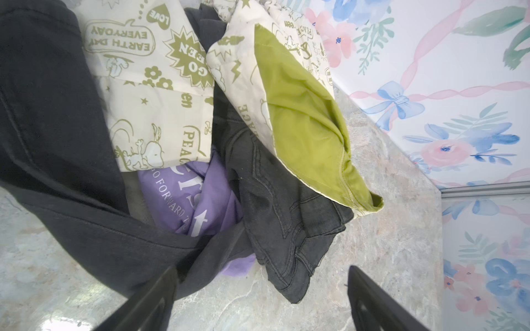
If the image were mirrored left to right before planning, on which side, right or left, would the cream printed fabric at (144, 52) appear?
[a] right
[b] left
a
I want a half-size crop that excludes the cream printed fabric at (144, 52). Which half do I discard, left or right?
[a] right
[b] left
b
